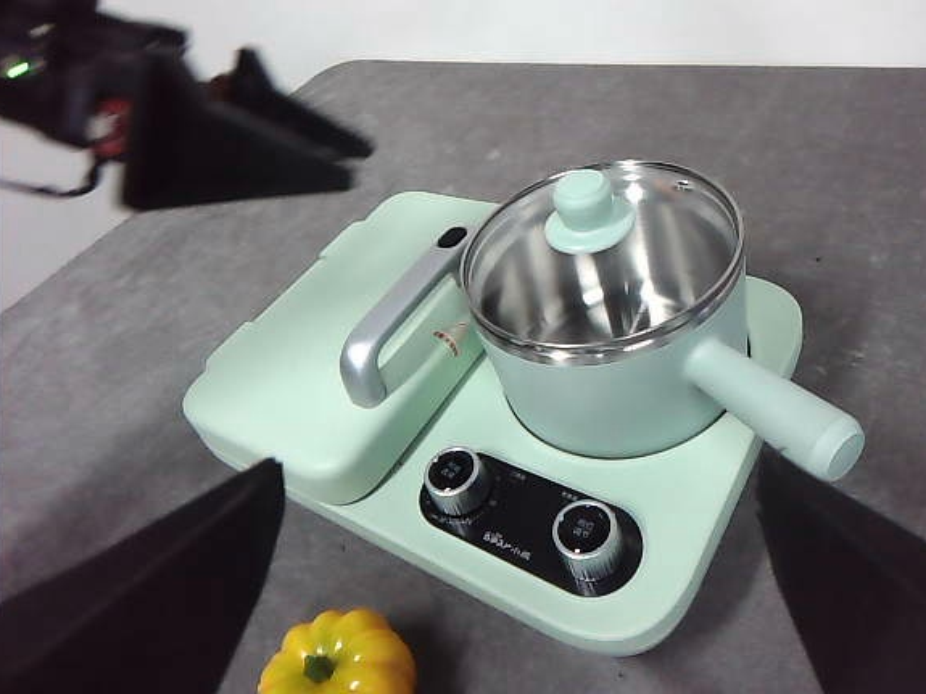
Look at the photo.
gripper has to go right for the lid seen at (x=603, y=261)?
Yes
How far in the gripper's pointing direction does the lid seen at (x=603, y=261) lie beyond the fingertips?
The axial distance from the jaws to the lid seen at (x=603, y=261) is 26.8 cm.
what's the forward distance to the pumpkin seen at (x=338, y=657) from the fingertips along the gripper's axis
To be level with the pumpkin seen at (x=338, y=657), the gripper must still advance 17.3 cm.
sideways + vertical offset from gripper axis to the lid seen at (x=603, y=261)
The in-plane displacement from the gripper axis to the lid seen at (x=603, y=261) amounts to 4.4 cm right and 4.7 cm down.
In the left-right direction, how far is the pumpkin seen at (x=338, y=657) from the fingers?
The off-center distance of the pumpkin seen at (x=338, y=657) from the gripper centerline is 9.1 cm left.
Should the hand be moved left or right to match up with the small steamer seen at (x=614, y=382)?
Compared with the jaws, the small steamer seen at (x=614, y=382) is off to the right.
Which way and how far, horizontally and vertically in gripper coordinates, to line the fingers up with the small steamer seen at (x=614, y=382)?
The in-plane displacement from the gripper axis to the small steamer seen at (x=614, y=382) amounts to 4.6 cm right and 9.2 cm down.
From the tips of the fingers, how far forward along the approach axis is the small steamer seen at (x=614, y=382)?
Ignoring sideways offset, the small steamer seen at (x=614, y=382) is ahead of the fingertips along the approach axis by 21.4 cm.
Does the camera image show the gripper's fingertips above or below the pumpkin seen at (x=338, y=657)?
In the camera image, the gripper's fingertips are above the pumpkin seen at (x=338, y=657).
